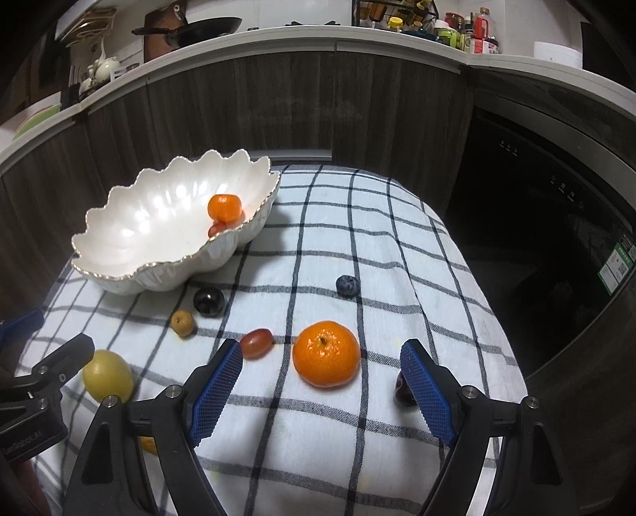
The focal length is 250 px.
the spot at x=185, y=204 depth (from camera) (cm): 33.5
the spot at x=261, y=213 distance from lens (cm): 21.8
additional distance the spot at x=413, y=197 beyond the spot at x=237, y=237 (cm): 15.7
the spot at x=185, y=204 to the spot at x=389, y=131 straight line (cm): 58.0
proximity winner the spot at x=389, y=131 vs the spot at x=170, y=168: spot at x=170, y=168
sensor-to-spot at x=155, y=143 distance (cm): 60.7
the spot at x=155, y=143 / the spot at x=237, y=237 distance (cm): 75.9
